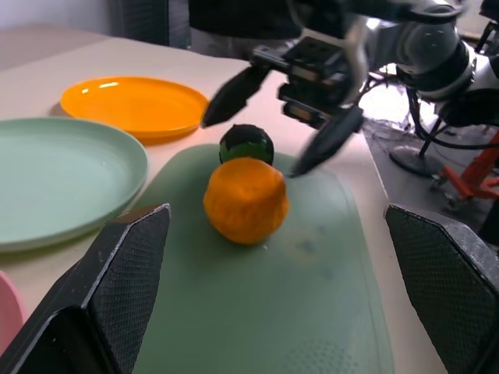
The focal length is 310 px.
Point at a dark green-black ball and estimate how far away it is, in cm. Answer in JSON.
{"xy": [245, 144], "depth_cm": 29.8}
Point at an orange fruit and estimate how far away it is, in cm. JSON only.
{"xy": [245, 200], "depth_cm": 22.3}
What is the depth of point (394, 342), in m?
0.204
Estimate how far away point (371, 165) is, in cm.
40.9
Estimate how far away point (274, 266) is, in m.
0.240
